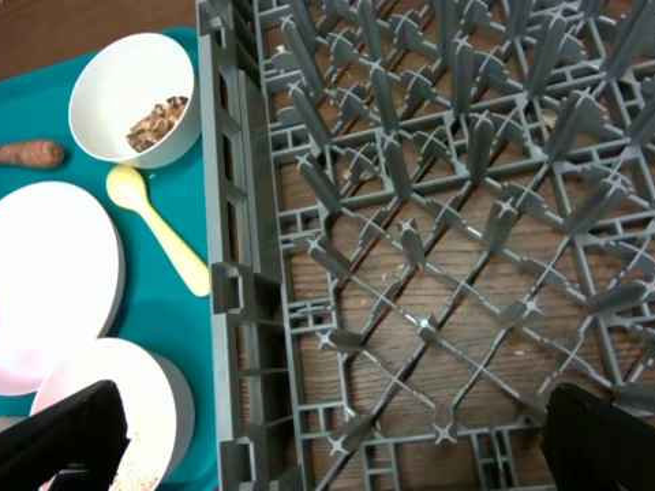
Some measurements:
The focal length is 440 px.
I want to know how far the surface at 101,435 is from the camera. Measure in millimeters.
Estimated at 87 mm.

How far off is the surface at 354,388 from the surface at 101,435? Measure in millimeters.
Straight line: 246 mm.

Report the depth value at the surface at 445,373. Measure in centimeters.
30.0 cm or so.

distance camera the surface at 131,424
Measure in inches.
The depth is 13.3 in.

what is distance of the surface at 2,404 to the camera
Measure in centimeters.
I'd say 38.9 cm.

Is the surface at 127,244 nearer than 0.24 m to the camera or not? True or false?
false

